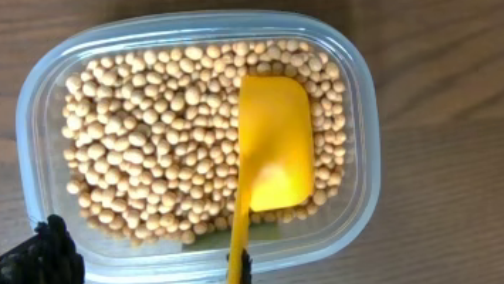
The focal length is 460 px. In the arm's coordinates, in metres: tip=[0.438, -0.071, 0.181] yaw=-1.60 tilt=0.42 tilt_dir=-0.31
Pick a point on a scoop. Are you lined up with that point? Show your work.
Scoop: pixel (276, 124)
Going straight down, the gripper lands at: (261, 156)
Gap right in the image: about 0.007 m
Gap up in the image: about 0.014 m
Image right, in the arm's axes = (cos(yaw), sin(yaw)) = (cos(-1.60), sin(-1.60)) = (-0.029, -1.000)
Image up, in the arm's axes = (-sin(yaw), cos(yaw)) = (1.000, -0.029)
Move = gap right * image right + gap up * image up = 0.007 * (-0.029, -1.000) + 0.014 * (1.000, -0.029) = (0.014, -0.007) m
Goal = tip + move = (0.438, -0.071) + (0.014, -0.007) = (0.452, -0.078) m
Distance to move = sqrt(0.014^2 + (-0.007)^2) = 0.016 m
Lined up (within 0.02 m)? 0.016 < 0.02, so yes
